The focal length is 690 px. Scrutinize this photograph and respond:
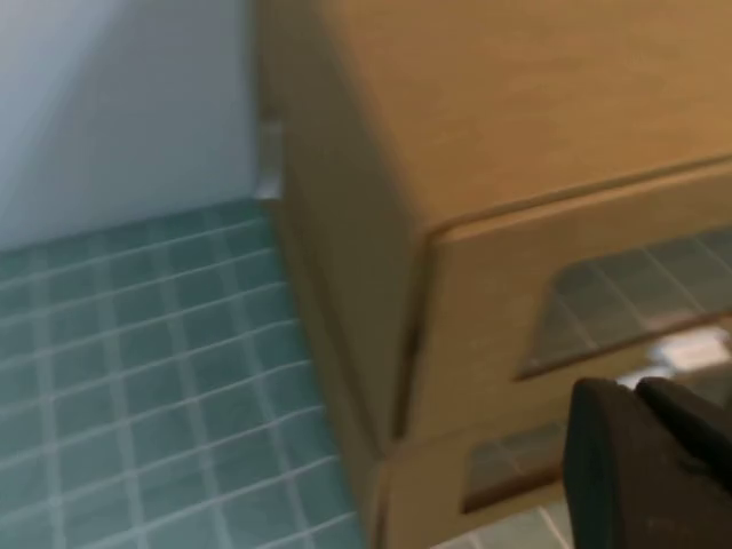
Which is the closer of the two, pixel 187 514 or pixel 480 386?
pixel 480 386

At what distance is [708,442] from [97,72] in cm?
52.4

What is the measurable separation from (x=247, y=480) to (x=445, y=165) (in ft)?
1.042

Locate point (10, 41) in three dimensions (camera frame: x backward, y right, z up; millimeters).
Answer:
(-482, -246, 165)

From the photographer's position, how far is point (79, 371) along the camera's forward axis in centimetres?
54.4

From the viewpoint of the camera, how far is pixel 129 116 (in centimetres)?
55.4

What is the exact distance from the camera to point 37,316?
0.580m

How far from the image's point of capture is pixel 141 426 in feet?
1.679

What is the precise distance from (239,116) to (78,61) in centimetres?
13.0

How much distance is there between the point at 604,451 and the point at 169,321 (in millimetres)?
517

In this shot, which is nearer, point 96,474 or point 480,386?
point 480,386

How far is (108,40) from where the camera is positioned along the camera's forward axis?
0.503 m

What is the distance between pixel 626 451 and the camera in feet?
0.283

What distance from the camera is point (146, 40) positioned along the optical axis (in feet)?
1.682

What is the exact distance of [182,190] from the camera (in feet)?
2.052

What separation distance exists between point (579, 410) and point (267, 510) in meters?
0.398

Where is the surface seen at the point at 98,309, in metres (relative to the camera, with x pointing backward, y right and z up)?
(-0.579, -0.223, -0.023)

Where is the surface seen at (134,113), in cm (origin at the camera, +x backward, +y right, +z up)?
(-55.4, -18.5, 13.3)

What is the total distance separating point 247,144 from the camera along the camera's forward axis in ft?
2.004

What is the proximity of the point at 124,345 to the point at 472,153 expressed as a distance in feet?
1.303
